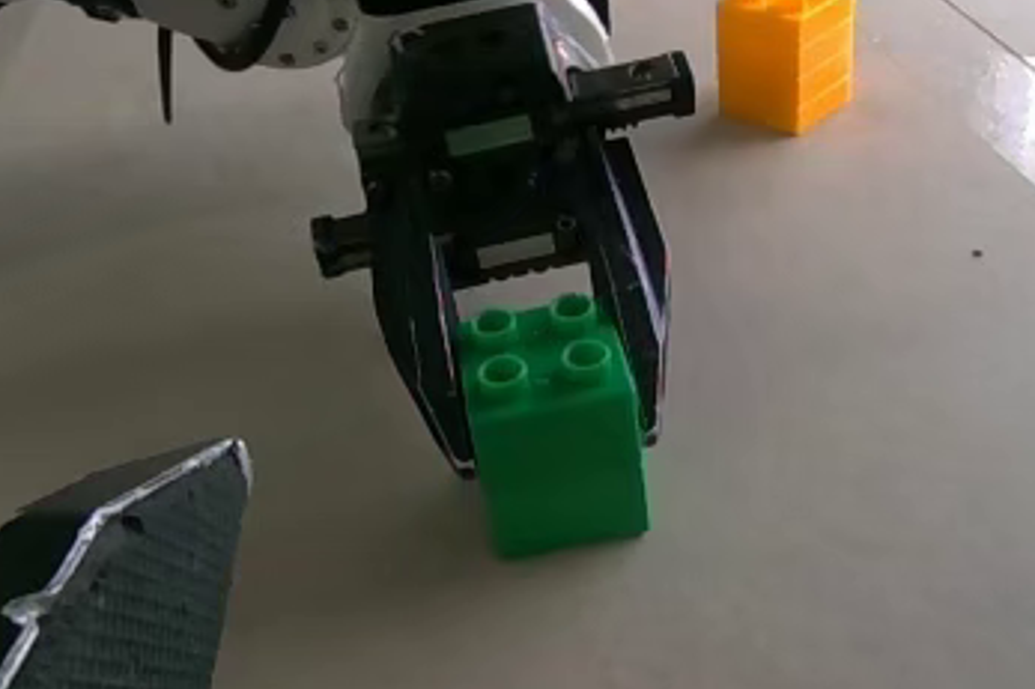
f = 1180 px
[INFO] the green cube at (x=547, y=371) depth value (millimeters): 221
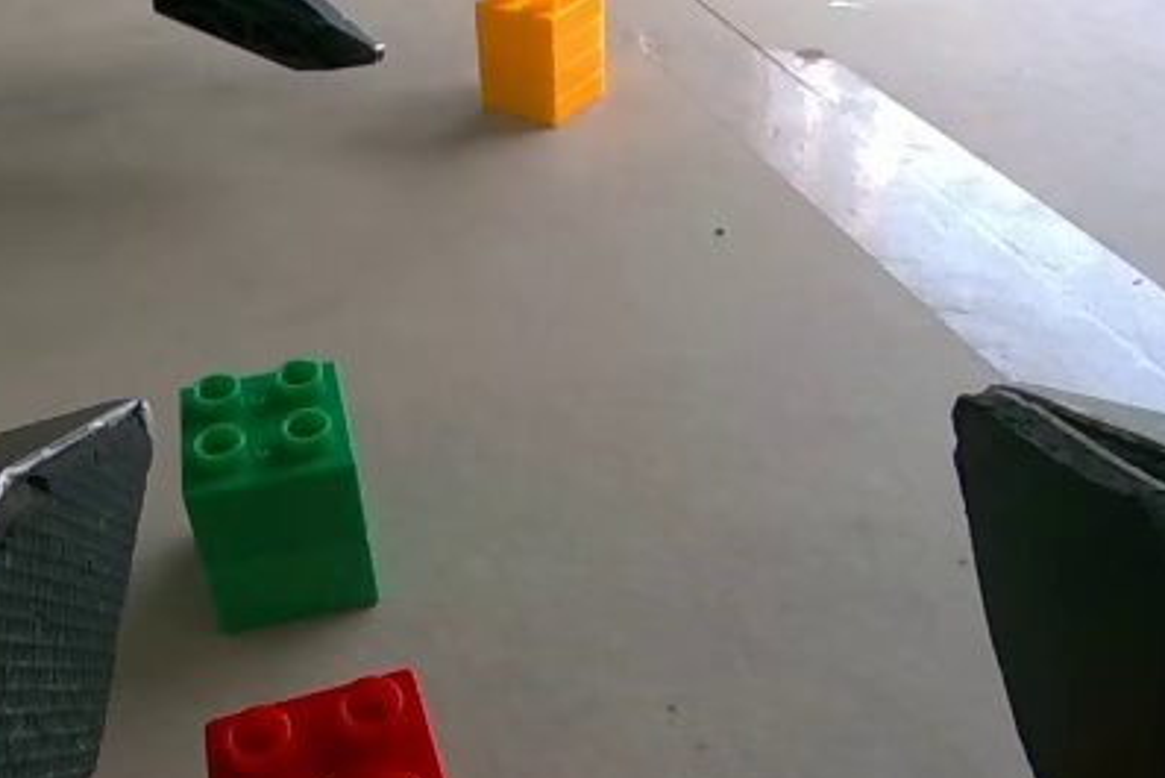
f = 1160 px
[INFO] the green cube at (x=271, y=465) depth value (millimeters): 206
